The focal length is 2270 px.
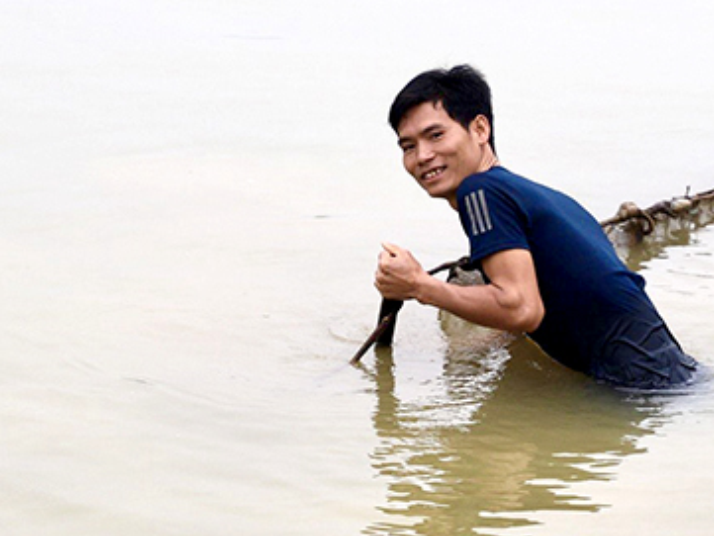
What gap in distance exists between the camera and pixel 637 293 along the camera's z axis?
6.04 m

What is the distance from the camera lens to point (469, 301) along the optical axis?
5840mm

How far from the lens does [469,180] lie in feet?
19.4

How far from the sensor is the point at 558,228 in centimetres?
599

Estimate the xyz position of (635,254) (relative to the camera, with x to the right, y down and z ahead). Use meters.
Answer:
(0.90, -0.04, 7.27)

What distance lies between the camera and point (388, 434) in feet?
19.4

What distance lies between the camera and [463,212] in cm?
593

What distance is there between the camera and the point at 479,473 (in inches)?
223

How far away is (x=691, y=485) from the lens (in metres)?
5.53

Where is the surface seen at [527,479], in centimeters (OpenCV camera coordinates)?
(42, 52, 561)

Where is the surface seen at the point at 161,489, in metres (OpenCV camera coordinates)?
(-0.46, 0.53, 5.50)

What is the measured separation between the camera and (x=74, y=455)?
18.7 feet
